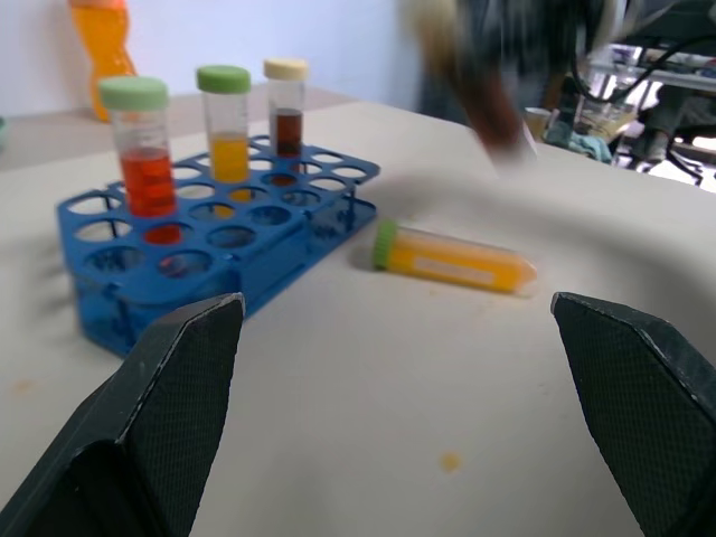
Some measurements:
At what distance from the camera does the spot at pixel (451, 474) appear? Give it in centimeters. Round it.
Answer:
That's 18 centimeters.
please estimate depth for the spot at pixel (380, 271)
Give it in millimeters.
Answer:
Looks like 317 millimeters.
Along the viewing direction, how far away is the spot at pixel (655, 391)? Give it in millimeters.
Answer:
Looks like 68 millimeters.
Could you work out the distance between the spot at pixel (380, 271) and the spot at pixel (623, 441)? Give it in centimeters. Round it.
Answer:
Best guess: 25 centimeters.
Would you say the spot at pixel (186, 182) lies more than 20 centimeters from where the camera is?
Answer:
Yes
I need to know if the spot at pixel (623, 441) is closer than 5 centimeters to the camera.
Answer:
No
